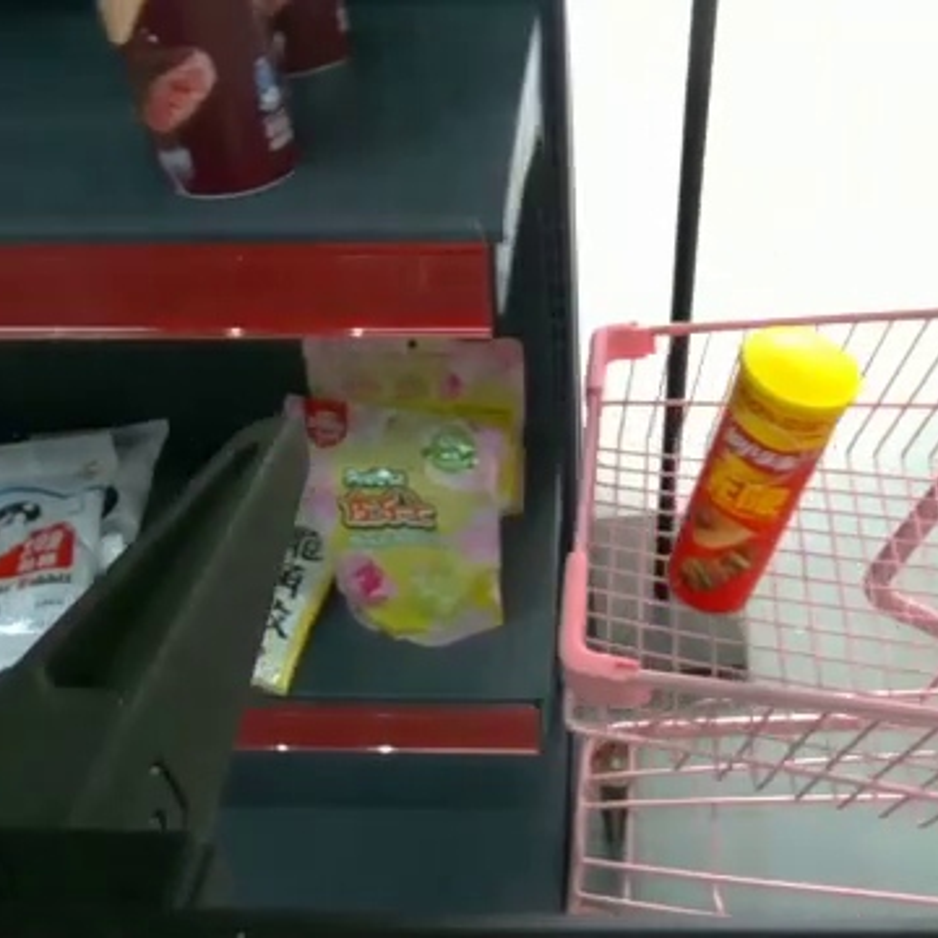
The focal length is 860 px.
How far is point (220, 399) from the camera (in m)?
0.833
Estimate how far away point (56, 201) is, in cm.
39.2
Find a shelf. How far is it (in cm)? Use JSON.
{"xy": [123, 282], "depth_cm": 37.5}
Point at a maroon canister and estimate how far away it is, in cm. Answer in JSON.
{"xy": [214, 105], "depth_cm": 35.7}
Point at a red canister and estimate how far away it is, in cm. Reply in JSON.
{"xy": [756, 483], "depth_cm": 51.1}
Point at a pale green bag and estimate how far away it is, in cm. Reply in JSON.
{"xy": [415, 496], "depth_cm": 62.0}
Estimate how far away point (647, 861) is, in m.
1.028
